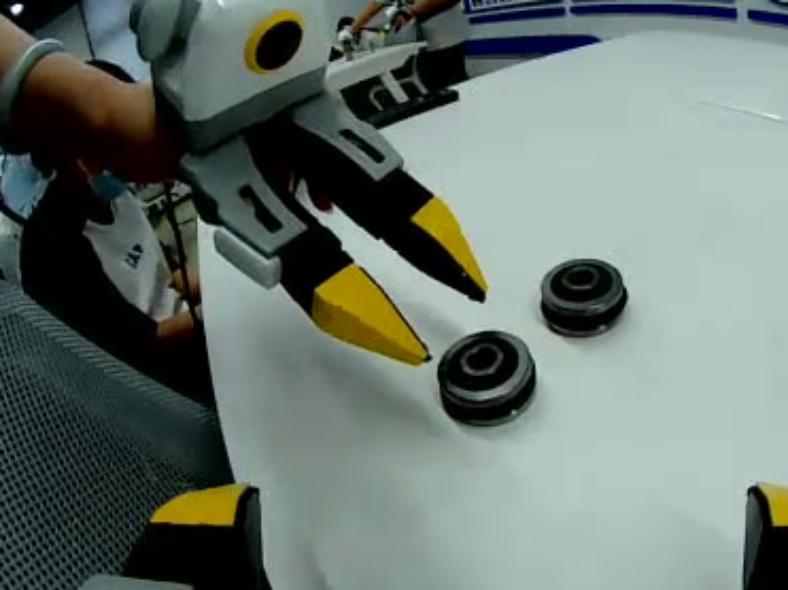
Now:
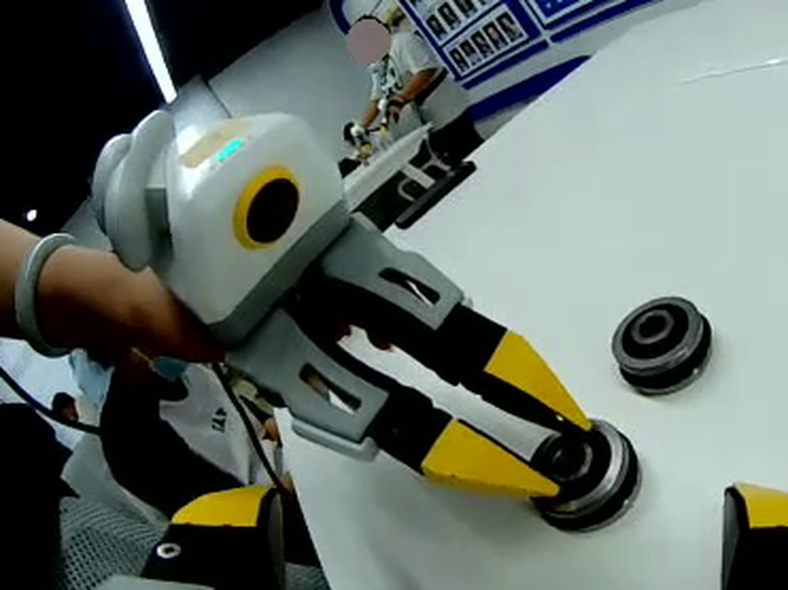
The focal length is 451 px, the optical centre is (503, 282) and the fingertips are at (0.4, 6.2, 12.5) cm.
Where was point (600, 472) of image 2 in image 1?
[502, 377]
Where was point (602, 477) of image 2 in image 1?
[503, 382]
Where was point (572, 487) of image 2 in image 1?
[474, 380]
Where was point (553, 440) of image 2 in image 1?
[471, 339]
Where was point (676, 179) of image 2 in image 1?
[640, 173]
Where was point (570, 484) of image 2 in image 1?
[473, 378]
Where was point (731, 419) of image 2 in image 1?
[632, 374]
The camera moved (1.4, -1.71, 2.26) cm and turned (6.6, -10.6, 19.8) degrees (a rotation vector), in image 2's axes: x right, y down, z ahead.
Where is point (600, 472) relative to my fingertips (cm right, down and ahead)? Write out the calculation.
Match in image 1: (502, 377)
Lens distortion: too large to triangulate
Depth by eye ~ 14.6 cm
Right of the camera ~ 3.4 cm
Down from the camera ~ 6.7 cm
From the fingertips = (right, down, depth) - fingertips = (3.4, 6.7, 14.6) - (0.4, 6.2, 12.5) = (3.0, 0.5, 2.1) cm
Would closing now pinch that exact spot? no
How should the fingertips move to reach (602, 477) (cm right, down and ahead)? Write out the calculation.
Match in image 1: (503, 382)
Lens distortion: too large to triangulate
Depth by eye ~ 14.4 cm
Right of the camera ~ 3.4 cm
Down from the camera ~ 6.8 cm
From the fingertips = (right, down, depth) - fingertips = (3.4, 6.8, 14.4) - (0.4, 6.2, 12.5) = (3.0, 0.6, 1.9) cm
Would closing now pinch that exact spot? no
